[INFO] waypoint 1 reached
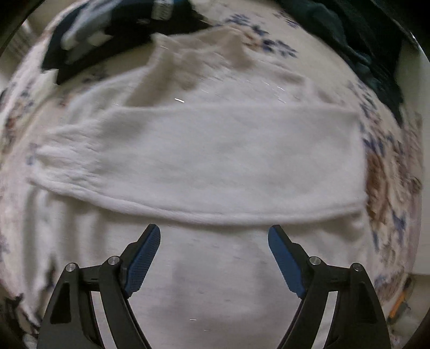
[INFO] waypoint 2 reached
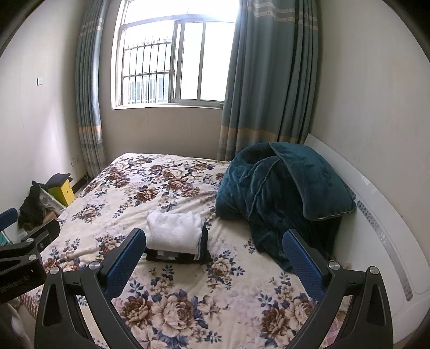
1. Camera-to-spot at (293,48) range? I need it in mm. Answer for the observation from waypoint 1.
214
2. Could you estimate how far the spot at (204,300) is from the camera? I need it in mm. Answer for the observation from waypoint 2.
544
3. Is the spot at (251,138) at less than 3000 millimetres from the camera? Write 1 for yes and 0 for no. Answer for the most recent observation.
1
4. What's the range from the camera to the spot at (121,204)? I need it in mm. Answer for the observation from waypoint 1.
149
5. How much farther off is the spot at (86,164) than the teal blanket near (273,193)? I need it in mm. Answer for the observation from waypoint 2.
747
